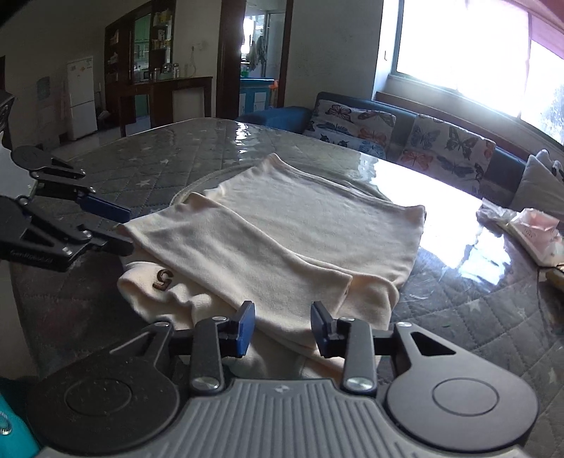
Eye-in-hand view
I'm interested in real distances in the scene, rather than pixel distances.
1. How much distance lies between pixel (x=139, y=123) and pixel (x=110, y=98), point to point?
About 85.2 centimetres
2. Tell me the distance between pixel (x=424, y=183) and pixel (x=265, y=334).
About 48.3 centimetres
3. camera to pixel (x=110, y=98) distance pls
About 329.6 centimetres
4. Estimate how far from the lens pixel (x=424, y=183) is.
About 48.7 centimetres
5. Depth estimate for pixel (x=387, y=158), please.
About 167.4 centimetres
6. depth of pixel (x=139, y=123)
About 354.9 centimetres
